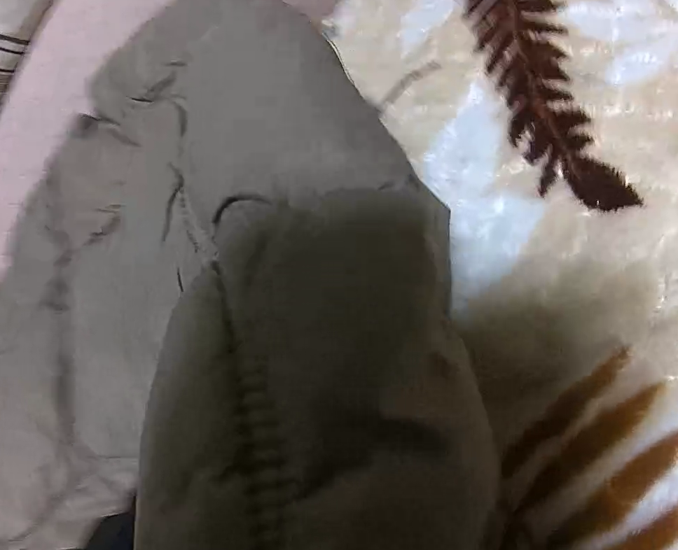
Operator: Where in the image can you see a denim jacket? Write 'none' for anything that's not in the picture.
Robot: none
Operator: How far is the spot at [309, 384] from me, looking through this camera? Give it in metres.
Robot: Estimated at 0.084 metres.
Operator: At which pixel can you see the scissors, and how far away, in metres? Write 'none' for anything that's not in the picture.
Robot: none
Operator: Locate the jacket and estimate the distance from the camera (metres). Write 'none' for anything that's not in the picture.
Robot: [299, 443], 0.077 metres
